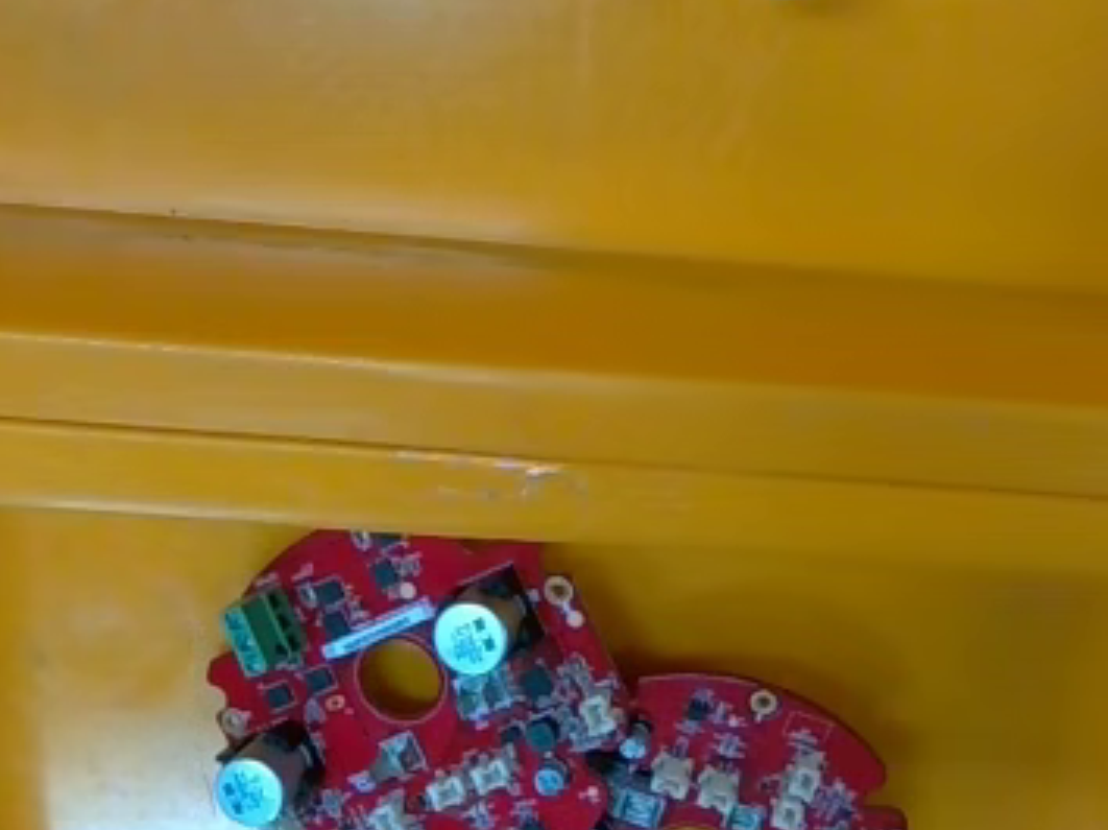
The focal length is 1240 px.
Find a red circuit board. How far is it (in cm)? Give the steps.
Position in the image: (474, 790)
Edges: (224, 703), (617, 736)
Span in the image = √((617 - 224)² + (736 - 703)²) = 394 px
Physical span ≈ 9.1 cm
Depth = focal length · physical span / span in the image = 1240 · 9.1 / 394 = 28.6 cm
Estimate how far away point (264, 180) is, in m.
0.246
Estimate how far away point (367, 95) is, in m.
0.242
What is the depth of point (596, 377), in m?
0.196
